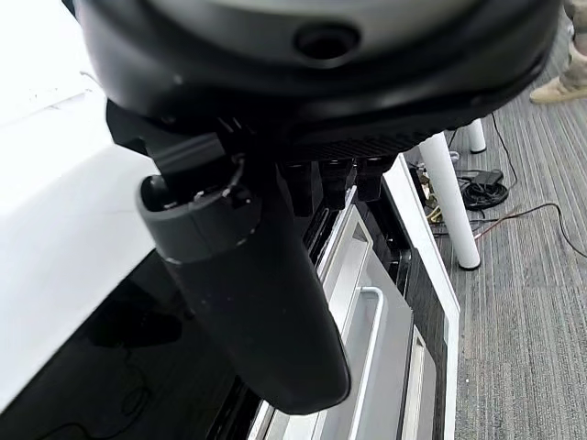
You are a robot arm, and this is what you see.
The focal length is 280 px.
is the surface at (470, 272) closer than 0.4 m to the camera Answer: Nope
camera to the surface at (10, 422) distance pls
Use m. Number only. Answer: 0.10
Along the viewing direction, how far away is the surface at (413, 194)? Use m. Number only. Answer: 0.55
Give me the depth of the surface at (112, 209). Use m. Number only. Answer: 0.14
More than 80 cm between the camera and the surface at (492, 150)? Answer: Yep
